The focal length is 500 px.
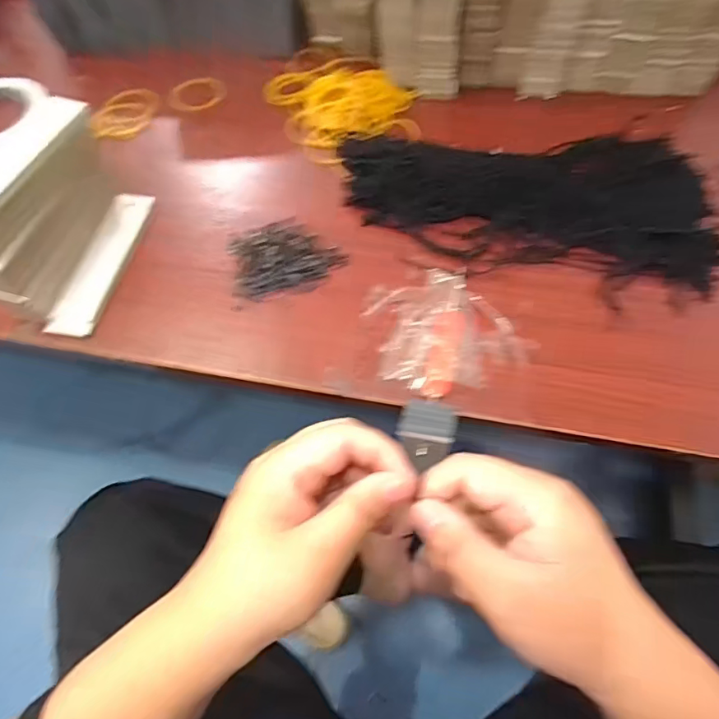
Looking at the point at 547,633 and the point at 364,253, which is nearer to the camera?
the point at 547,633

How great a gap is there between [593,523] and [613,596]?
0.028 metres

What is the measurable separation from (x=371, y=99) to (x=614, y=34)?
213 mm

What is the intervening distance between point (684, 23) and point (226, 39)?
0.430 m

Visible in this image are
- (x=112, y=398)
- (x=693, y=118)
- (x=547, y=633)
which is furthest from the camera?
(x=112, y=398)

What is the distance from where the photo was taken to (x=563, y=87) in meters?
0.465

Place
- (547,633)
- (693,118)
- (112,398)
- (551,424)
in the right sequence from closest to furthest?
(547,633) < (551,424) < (693,118) < (112,398)

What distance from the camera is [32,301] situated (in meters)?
0.365

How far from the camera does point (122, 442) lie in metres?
1.192

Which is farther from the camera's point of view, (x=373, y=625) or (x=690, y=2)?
(x=373, y=625)

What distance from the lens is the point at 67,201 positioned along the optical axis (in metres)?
0.378

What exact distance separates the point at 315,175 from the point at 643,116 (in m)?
0.308

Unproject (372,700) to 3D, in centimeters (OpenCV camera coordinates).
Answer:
(2.2, 59.4, 86.4)

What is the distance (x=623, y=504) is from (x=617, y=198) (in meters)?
0.912

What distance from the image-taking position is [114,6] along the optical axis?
1.676ft

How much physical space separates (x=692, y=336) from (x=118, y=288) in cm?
42.5

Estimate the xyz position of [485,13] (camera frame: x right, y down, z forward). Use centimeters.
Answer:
(10.7, -29.3, 42.0)

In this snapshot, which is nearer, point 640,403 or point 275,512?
point 275,512

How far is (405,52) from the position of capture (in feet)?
1.490

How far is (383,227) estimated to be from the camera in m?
0.402

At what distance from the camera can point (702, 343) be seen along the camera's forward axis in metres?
0.351

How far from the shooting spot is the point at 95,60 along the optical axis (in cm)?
54.0

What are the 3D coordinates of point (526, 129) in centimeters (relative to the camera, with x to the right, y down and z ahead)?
(15.7, -21.6, 46.7)
